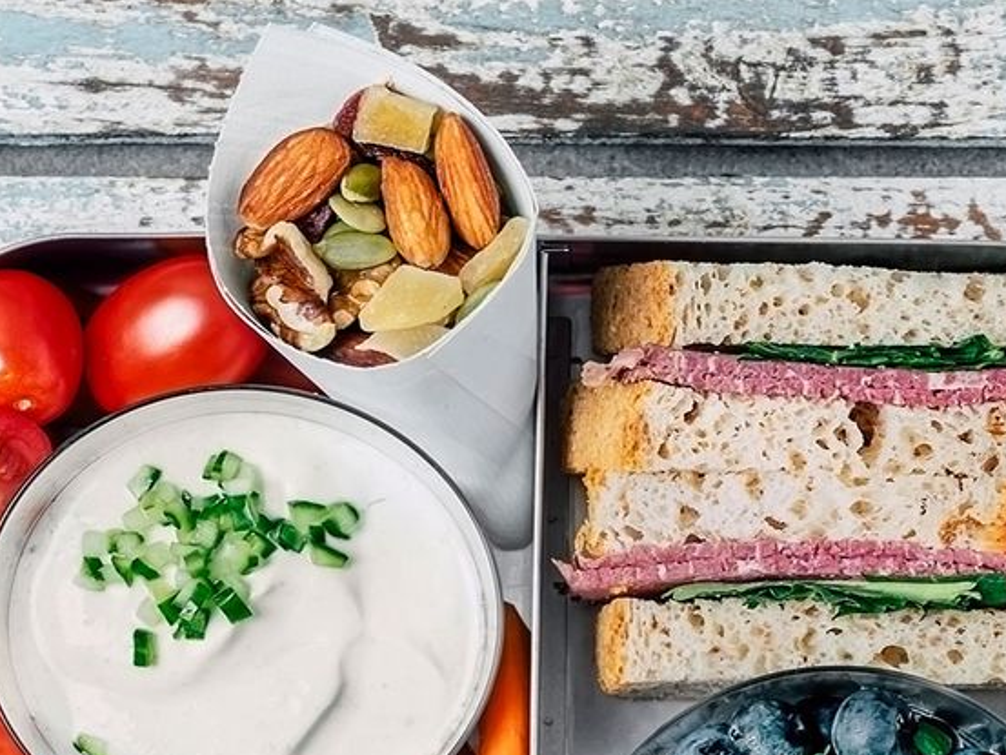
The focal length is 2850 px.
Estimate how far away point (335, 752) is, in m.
0.53
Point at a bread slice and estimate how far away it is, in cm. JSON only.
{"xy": [814, 437], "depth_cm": 55.3}
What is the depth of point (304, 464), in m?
0.54
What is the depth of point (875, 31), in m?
0.59
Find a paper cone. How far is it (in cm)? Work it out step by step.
Location: (472, 355)
Endpoints: (262, 37), (528, 539)
Span in the image = √((528 - 262)² + (539 - 37)²) = 568 px
True span ≈ 10.5 cm
Depth = focal length · true span / span in the image = 2850 · 10.5 / 568 = 52.7 cm
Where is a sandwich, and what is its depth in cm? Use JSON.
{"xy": [841, 472], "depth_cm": 55.3}
